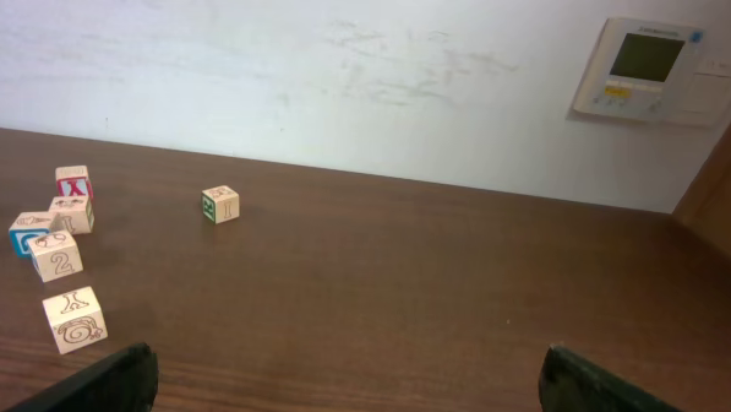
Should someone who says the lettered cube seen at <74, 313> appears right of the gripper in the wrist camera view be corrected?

yes

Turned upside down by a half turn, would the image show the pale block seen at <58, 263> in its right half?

yes

